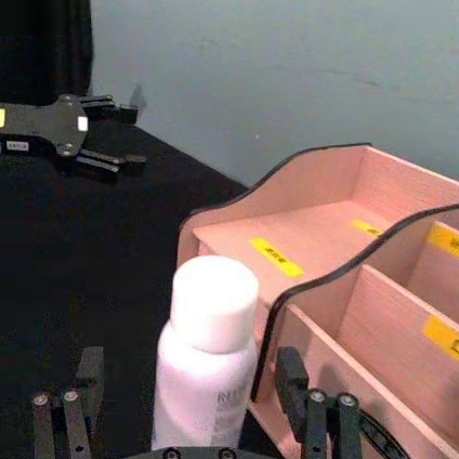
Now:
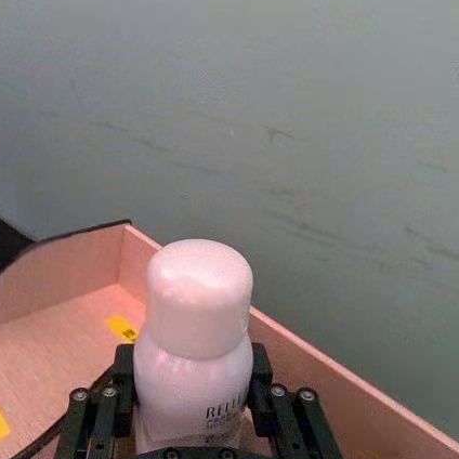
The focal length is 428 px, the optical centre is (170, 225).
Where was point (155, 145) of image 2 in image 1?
[385, 85]
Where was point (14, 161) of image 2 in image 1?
[230, 114]
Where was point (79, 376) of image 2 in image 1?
[341, 250]
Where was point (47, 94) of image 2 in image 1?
[272, 51]
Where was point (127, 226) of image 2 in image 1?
[368, 147]
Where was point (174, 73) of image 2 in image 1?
[416, 14]
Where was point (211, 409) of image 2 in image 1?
moved
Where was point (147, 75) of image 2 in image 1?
[385, 20]
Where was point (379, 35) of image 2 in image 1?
out of view
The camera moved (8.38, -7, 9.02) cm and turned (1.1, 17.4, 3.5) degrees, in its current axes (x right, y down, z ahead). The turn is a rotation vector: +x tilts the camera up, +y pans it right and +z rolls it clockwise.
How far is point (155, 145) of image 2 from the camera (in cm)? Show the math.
Match in image 1: (385, 85)
Lens distortion: small
Corrected for the turn = (385, 85) rotated by (-1.1, -17.4, -3.5) degrees = (232, 99)
Disparity in x = 232 − 155 = 77 px
Pixels from centre = 232 − 170 = 62 px
Depth = (focal length × move right − pixels from centre × move ahead) / disparity = (428 × 8.38 − 62 × 9.02) / 77 = (3586.64 − 559.24) / 77 = 3027.4 / 77 = 39.3 cm
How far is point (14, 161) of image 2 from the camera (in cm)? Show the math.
Match in image 1: (230, 114)
Lens distortion: small
Corrected for the turn = (230, 114) rotated by (-1.1, -17.4, -3.5) degrees = (92, 123)
Disparity in x = 92 − 14 = 78 px
Pixels from centre = 92 − 170 = -78 px
Depth = (focal length × move right − pixels from centre × move ahead) / disparity = (428 × 8.38 − (-78) × 9.02) / 78 = (3586.64 − (-703.56)) / 78 = 4290.2 / 78 = 55.0 cm
